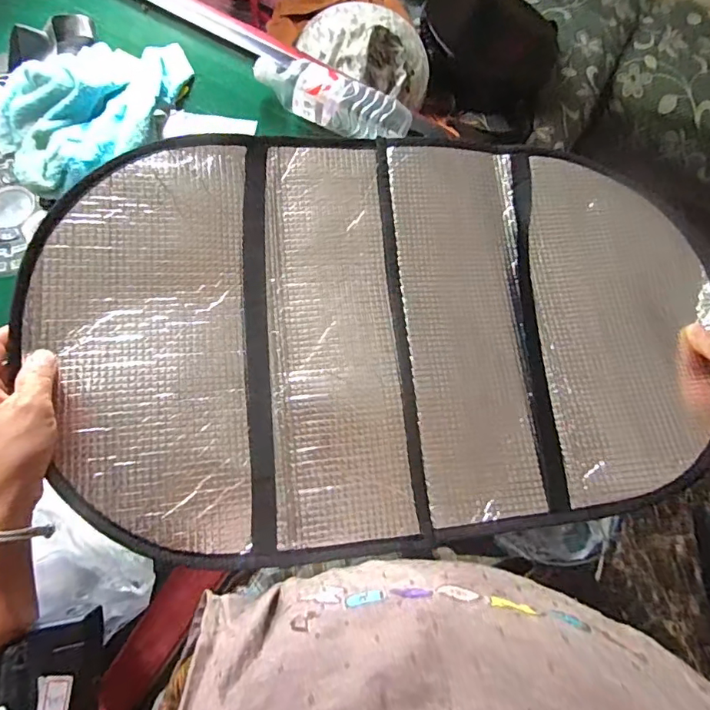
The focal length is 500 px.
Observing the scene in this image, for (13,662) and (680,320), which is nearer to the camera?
(13,662)

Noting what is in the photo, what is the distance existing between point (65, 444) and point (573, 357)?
0.402 meters

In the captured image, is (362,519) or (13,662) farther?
(362,519)

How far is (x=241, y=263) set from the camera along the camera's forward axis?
0.396 metres

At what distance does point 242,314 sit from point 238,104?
1.466 feet

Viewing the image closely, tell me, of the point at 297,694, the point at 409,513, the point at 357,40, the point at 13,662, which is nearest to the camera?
the point at 297,694

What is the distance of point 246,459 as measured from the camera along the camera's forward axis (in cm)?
36.9

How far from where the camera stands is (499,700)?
0.687ft

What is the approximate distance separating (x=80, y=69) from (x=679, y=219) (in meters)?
1.658

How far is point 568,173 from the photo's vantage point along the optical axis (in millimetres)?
475

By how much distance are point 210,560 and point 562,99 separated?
1.228 metres

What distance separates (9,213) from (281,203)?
40.2 centimetres

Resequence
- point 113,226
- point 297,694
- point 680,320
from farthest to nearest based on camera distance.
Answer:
point 680,320 > point 113,226 > point 297,694

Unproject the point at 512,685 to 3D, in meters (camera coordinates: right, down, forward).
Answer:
(0.059, 0.124, 0.212)

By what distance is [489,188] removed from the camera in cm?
45.9

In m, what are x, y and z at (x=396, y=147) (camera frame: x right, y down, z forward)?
(0.037, -0.190, 0.433)

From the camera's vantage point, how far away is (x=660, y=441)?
0.428 metres

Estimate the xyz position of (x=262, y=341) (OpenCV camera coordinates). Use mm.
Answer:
(-74, -13, 384)

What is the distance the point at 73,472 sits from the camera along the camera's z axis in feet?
1.096

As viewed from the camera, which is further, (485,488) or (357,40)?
(357,40)

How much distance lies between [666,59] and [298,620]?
1675 mm

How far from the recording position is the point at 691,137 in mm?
1338

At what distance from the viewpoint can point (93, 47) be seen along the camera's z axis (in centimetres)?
63.3
